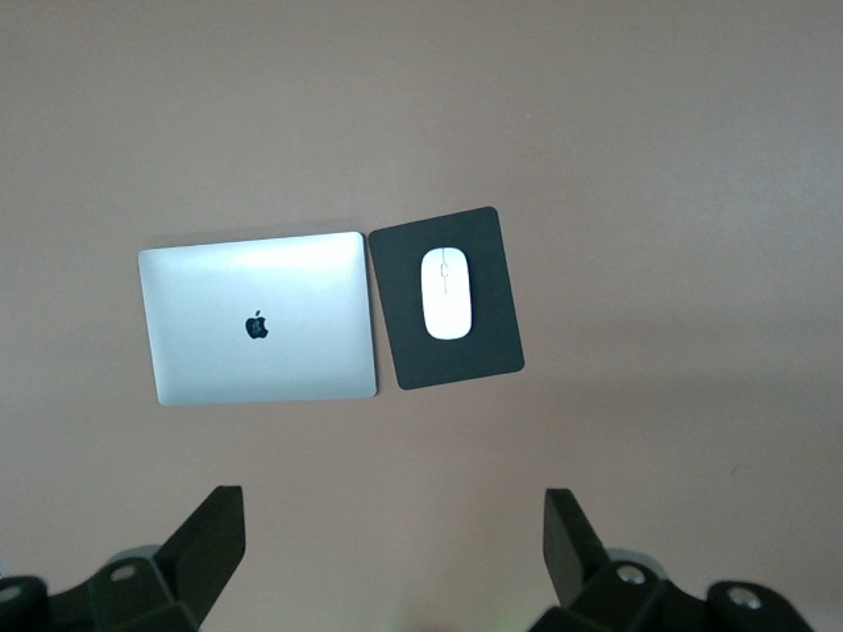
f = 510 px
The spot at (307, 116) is 0 millimeters above the table.
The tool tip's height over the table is 489 millimeters.
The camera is 642 millimeters above the table.
